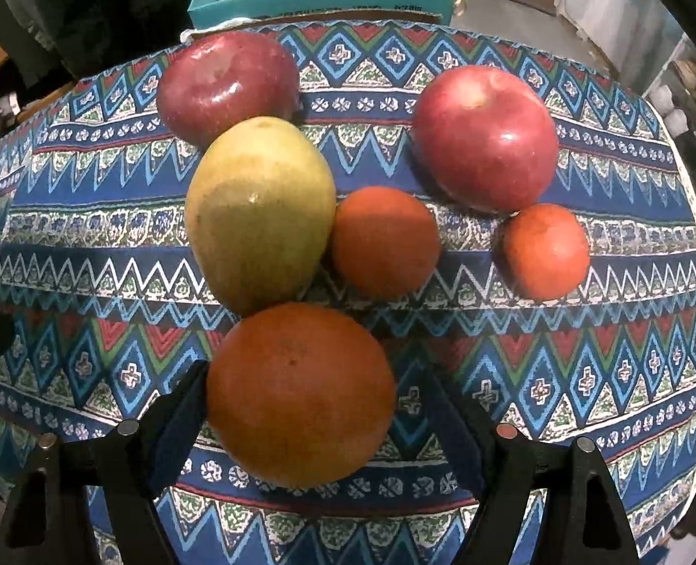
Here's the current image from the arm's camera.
Measured from the camera, the large orange @ <301, 396> is 0.081 metres away.
The estimated depth of the tangerine @ <546, 250> from the camera is 0.112 metres.
In camera coordinates, the point at <313, 225> has a depth of 0.103 metres.
The range from the camera to the yellow-green mango @ <261, 213> is 0.093 metres.
Relative to the camera, the darker apple @ <229, 85> sits at a depth of 0.108 metres.
When the point at <487, 381> and the point at <101, 125> are compared by camera distance, the farther is the point at <101, 125>.
The depth of the point at <397, 89> is 0.164 metres.
The camera's distance to the point at <349, 187> comes out to 0.158 metres.
